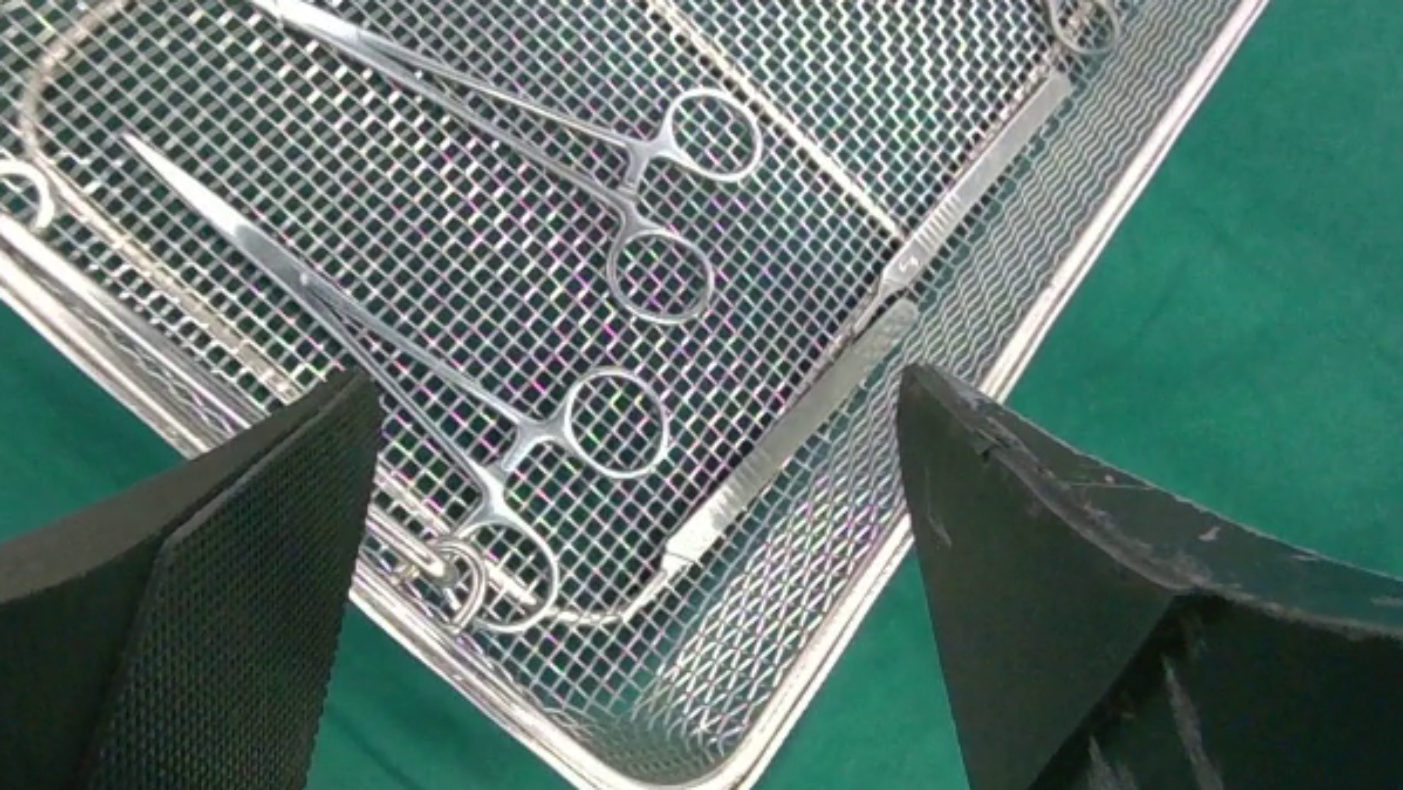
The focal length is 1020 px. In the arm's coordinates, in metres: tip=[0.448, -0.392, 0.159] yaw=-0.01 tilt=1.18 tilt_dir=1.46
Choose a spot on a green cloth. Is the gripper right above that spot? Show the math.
Green cloth: at (1326, 352)
Spot straight below the gripper: (519, 470)
Offset right in the picture ≈ 0.287 m
Offset up in the picture ≈ 0.050 m
Picture right, in the arm's axes = (cos(yaw), sin(yaw)) = (cos(-0.01), sin(-0.01)) = (1.000, -0.010)
Picture up, in the arm's axes = (-sin(yaw), cos(yaw)) = (0.010, 1.000)
Move = offset right × picture right + offset up × picture up = 0.287 × (1.000, -0.010) + 0.050 × (0.010, 1.000) = (0.287, 0.047) m
Goal = tip + move = (0.448, -0.392) + (0.287, 0.047) = (0.735, -0.345) m
Distance to move = √(0.287² + 0.047²) = 0.291 m
Lined up (within 0.02 m)? 0.291 ≥ 0.02, so no
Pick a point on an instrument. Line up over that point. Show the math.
Instrument: at (1085, 36)
Spot straight below the gripper: (519, 470)
Offset right in the picture ≈ 0.191 m
Offset up in the picture ≈ 0.154 m
Picture right, in the arm's axes = (cos(yaw), sin(yaw)) = (cos(-0.01), sin(-0.01)) = (1.000, -0.010)
Picture up, in the arm's axes = (-sin(yaw), cos(yaw)) = (0.010, 1.000)
Move = offset right × picture right + offset up × picture up = 0.191 × (1.000, -0.010) + 0.154 × (0.010, 1.000) = (0.193, 0.152) m
Goal = tip + move = (0.448, -0.392) + (0.193, 0.152) = (0.641, -0.240) m
Distance to move = √(0.193² + 0.152²) = 0.246 m
Lined up before the move (within 0.02 m)? 0.246 ≥ 0.02, so no
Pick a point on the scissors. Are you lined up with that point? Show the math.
Scissors: at (397, 62)
Spot straight below the gripper: (519, 470)
Offset right in the picture ≈ -0.039 m
Offset up in the picture ≈ 0.110 m
Picture right, in the arm's axes = (cos(yaw), sin(yaw)) = (cos(-0.01), sin(-0.01)) = (1.000, -0.010)
Picture up, in the arm's axes = (-sin(yaw), cos(yaw)) = (0.010, 1.000)
Move = offset right × picture right + offset up × picture up = -0.039 × (1.000, -0.010) + 0.110 × (0.010, 1.000) = (-0.038, 0.110) m
Goal = tip + move = (0.448, -0.392) + (-0.038, 0.110) = (0.410, -0.282) m
Distance to move = √((-0.038)² + 0.110²) = 0.116 m
Lined up (within 0.02 m)? 0.116 ≥ 0.02, so no
